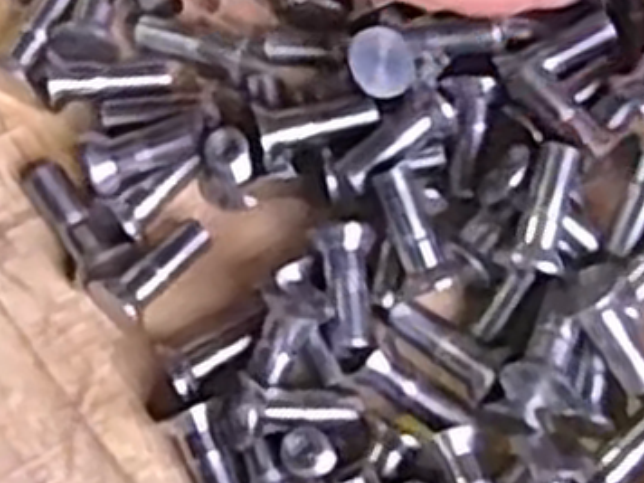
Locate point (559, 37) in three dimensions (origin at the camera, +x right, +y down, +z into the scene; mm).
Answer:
(68, -58, 397)

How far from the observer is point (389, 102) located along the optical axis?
39.2cm

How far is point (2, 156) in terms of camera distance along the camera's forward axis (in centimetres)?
40.7

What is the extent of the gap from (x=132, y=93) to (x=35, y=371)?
0.273 ft

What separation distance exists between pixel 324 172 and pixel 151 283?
5.7cm

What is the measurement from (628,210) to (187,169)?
126 millimetres

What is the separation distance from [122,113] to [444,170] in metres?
0.094

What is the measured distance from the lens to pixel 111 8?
41.1 cm

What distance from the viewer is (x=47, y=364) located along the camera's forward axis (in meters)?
0.390

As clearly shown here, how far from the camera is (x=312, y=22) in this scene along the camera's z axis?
0.410 metres

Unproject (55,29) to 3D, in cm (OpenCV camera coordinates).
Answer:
(-7.7, -6.1, 40.9)

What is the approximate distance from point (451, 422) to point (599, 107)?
98mm

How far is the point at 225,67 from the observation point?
409 mm

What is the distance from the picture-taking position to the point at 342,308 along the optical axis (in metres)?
0.380

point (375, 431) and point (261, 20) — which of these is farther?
point (261, 20)

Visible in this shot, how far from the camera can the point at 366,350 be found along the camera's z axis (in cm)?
37.6

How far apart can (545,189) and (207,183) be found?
10.1 cm

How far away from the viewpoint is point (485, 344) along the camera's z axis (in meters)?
0.383

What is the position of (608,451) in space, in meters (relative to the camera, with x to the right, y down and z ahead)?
(0.075, 0.055, 0.370)
